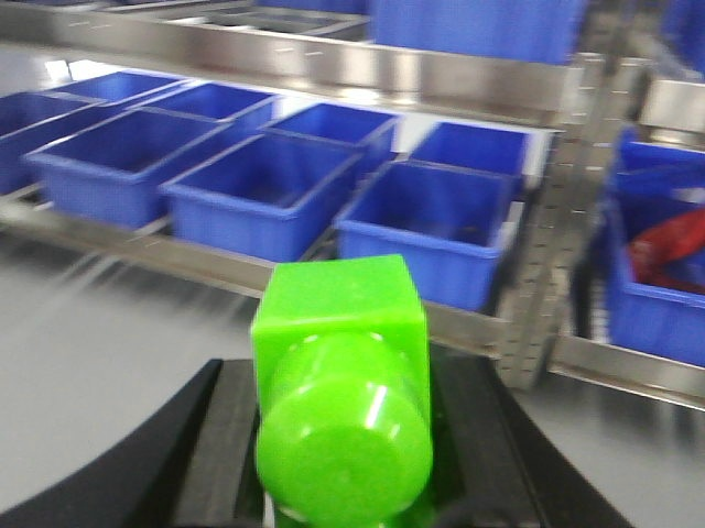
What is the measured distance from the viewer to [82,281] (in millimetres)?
1727

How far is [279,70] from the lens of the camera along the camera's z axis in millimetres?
1057

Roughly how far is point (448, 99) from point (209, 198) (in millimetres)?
635

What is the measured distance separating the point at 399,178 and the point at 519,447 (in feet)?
5.065

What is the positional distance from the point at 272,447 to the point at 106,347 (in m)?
1.527

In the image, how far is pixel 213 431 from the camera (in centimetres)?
9.5

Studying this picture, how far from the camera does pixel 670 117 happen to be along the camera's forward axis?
869 mm

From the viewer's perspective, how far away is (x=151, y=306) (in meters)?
1.625

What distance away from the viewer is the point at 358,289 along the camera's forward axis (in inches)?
4.22

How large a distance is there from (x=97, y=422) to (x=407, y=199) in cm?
102.2

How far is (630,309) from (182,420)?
3.955 feet

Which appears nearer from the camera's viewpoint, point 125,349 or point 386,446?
point 386,446

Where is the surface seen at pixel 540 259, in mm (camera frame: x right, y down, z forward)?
(396, 35, 1061)

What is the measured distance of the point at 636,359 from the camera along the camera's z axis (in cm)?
117.7

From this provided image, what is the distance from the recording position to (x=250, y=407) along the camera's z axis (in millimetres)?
101

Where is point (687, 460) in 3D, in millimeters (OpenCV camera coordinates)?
(759, 476, 1176)

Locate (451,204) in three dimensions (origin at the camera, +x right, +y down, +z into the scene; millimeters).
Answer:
(345, -112, 1648)

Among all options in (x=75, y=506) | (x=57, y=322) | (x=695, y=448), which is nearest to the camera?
(x=75, y=506)

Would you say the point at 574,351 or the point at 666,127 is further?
the point at 574,351

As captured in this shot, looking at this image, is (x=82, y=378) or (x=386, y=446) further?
(x=82, y=378)

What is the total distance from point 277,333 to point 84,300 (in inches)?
67.84

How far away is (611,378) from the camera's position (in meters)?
1.218

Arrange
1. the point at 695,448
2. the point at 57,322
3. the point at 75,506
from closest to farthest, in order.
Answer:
the point at 75,506 < the point at 695,448 < the point at 57,322
